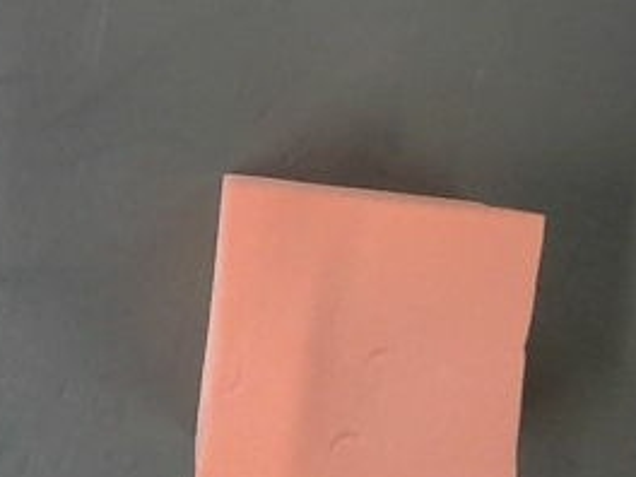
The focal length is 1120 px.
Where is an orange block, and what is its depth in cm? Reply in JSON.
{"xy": [372, 311], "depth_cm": 19.8}
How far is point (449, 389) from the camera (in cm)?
20.0
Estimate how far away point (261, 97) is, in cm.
25.2
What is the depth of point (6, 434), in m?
0.25
